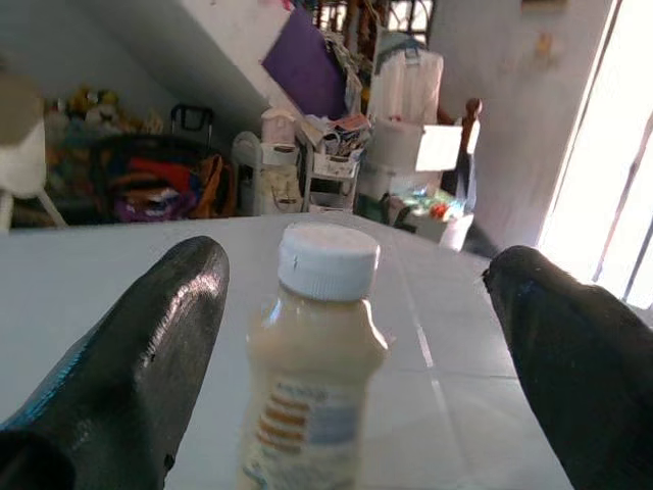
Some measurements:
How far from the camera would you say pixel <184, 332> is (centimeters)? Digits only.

7.4

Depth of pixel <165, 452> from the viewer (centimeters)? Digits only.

7.0

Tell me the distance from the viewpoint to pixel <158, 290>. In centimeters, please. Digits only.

7.2

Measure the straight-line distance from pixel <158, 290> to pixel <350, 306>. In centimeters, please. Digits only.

8.1

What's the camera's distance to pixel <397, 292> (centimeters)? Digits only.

48.2

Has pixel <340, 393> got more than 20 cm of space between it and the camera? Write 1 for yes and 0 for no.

0

